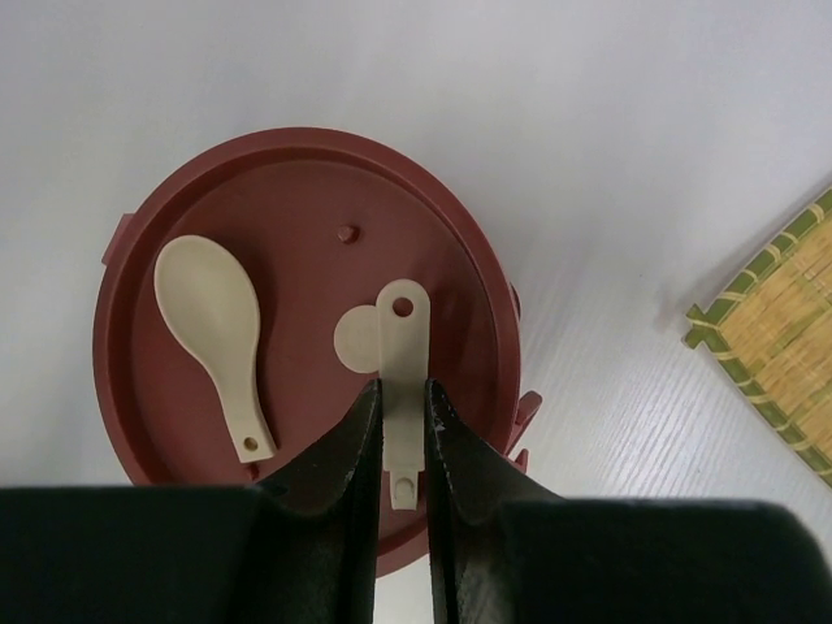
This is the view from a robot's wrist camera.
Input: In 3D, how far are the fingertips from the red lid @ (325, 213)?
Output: Around 0.061 metres, I'd say.
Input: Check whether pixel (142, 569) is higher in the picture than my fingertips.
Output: No.
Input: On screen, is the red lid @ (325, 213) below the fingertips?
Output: No.
